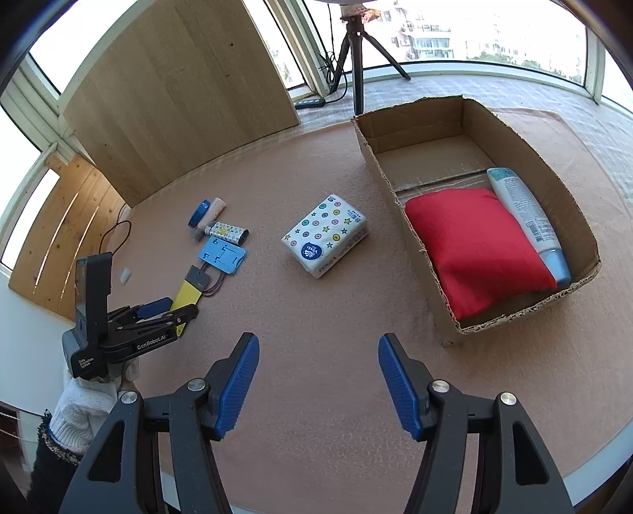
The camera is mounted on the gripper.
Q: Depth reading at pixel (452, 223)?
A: ~162 mm.
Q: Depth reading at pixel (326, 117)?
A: ~382 mm.
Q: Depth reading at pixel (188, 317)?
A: ~264 mm.
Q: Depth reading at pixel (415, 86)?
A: ~359 mm.
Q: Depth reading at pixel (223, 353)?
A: ~248 mm.
